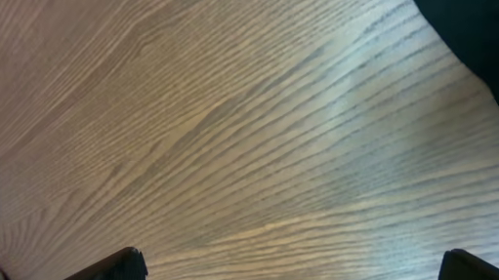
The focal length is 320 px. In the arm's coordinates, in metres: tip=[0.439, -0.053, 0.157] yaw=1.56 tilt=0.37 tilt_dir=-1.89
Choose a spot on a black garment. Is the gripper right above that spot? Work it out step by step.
Black garment: at (497, 15)
Spot straight below the gripper: (367, 131)
Error right in the picture ≈ 0.069 m
Error up in the picture ≈ 0.080 m
Picture right, in the arm's axes = (cos(yaw), sin(yaw)) = (cos(1.56), sin(1.56)) = (0.011, 1.000)
Picture up, in the arm's axes = (-sin(yaw), cos(yaw)) = (-1.000, 0.011)
Move = error right × picture right + error up × picture up = 0.069 × (0.011, 1.000) + 0.080 × (-1.000, 0.011) = (-0.079, 0.070) m
Target = tip + move = (0.439, -0.053) + (-0.079, 0.070) = (0.360, 0.017) m
Distance to move = √((-0.079)² + 0.070²) = 0.106 m
Lined up (within 0.02 m)? 0.106 ≥ 0.02, so no
